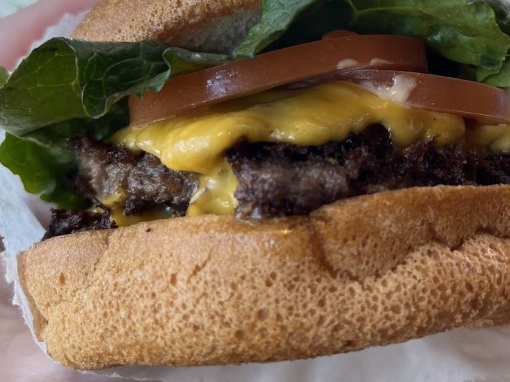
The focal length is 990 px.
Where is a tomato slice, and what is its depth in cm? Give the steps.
Location: (279, 73)
Opposite edges: (129, 105), (419, 40)
Apparent span = sqrt((419 - 129)^2 + (105 - 40)^2) = 297 px
Actual span ≈ 5.8 cm
Distance from the camera = focal length * actual span / apparent span = 990 * 5.8 / 297 = 19.3 cm
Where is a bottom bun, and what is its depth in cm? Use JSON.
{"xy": [298, 280], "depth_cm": 17.4}
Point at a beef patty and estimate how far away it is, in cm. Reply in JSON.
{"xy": [325, 174], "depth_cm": 18.5}
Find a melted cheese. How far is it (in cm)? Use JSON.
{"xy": [337, 125], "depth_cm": 18.6}
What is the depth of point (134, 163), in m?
0.203
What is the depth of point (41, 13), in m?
0.274
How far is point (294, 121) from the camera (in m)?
0.185
